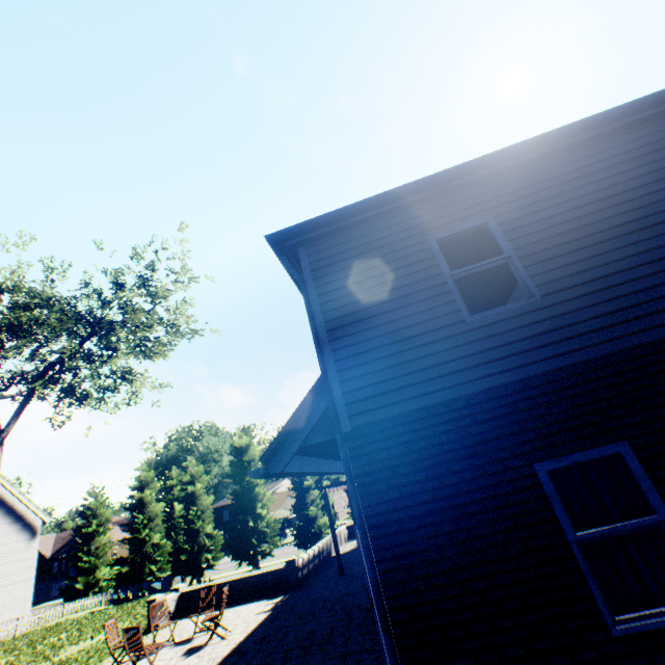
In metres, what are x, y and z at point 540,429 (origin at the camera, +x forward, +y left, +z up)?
(4.00, -2.51, -1.17)

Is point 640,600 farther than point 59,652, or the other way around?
point 59,652

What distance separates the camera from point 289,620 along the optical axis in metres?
9.22

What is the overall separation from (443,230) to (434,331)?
1773mm

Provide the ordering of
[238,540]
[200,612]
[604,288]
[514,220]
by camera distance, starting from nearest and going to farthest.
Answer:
1. [604,288]
2. [514,220]
3. [200,612]
4. [238,540]

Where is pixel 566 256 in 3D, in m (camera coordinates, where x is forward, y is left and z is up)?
(4.72, -3.33, 1.08)

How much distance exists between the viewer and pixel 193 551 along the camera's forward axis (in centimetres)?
2869

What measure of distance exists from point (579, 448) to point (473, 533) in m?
1.57

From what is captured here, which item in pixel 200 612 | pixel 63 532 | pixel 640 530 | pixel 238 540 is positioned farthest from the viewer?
pixel 63 532

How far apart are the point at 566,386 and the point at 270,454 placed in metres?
3.94

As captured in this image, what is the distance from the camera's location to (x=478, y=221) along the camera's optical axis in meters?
5.24

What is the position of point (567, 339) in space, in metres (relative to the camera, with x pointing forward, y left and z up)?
(4.30, -3.05, -0.09)

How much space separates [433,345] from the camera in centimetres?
468

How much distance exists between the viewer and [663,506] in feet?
11.4

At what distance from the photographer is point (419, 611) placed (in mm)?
3621

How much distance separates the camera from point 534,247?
4.88 m

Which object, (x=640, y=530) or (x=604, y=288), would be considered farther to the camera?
(x=604, y=288)

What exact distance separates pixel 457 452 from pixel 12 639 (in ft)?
91.8

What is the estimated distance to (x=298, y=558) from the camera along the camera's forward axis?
13141mm

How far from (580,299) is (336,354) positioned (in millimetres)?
3396

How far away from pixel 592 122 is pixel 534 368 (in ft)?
12.8

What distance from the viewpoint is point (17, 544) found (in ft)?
72.4

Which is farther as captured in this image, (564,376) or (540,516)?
(564,376)
